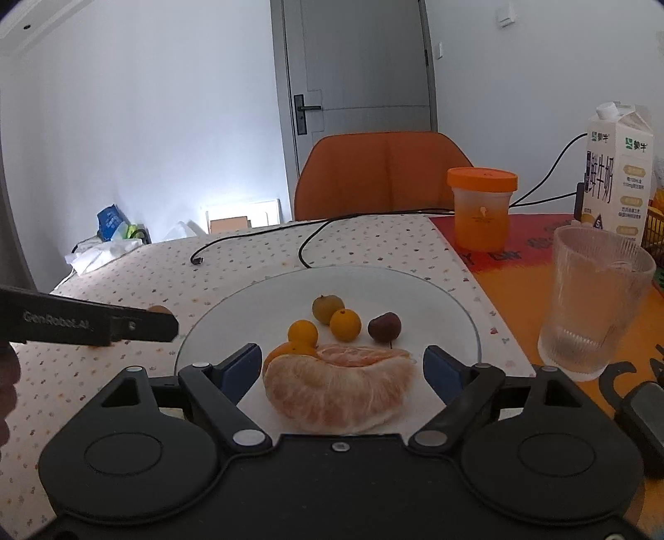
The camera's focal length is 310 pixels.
Tell me the distance from the camera to the surface at column 398, row 150. In m, please.

The depth is 0.769 m.

what is distance of the surface at column 526, row 197 to the camera
In m, please.

I'd say 0.917 m.

Straight-line distance, the surface at column 398, row 150 to the surface at column 360, row 326, in m?

About 0.655 m apart.

The surface at column 165, row 41 — depth, in m?

It's about 1.264 m away.

How much is the distance from the surface at column 389, row 301 to the surface at column 165, row 41, in m?

roughly 2.087 m

